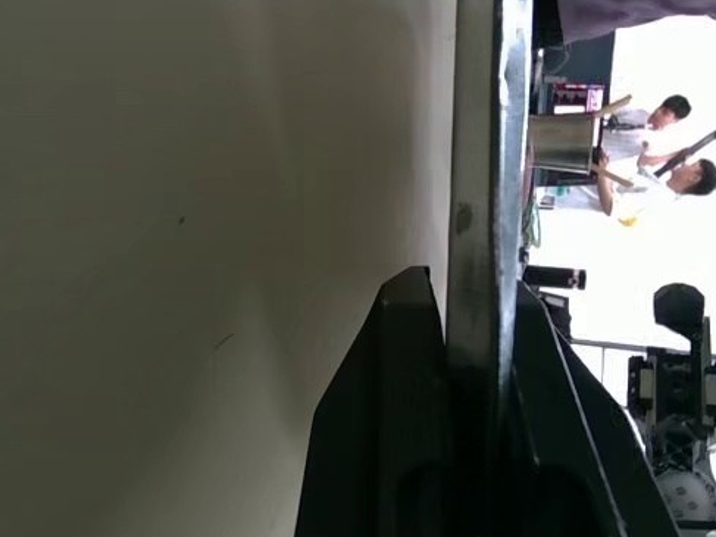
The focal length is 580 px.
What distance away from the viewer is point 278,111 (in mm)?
111

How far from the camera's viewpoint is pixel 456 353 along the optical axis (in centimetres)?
6.5

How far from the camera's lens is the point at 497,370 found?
62mm

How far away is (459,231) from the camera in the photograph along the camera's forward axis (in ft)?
0.208

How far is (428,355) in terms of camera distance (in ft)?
0.225

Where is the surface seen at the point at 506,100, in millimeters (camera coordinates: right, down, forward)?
(16, -18, 60)

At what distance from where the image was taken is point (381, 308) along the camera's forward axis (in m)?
0.078

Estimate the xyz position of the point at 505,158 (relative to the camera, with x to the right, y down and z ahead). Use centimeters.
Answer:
(1.6, -1.2, 6.0)

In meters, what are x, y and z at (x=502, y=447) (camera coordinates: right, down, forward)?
(0.016, 0.019, 0.062)

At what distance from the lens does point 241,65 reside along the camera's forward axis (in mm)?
101

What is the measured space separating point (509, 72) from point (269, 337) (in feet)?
0.213

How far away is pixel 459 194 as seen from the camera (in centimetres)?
6.3

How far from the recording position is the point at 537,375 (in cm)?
6.4
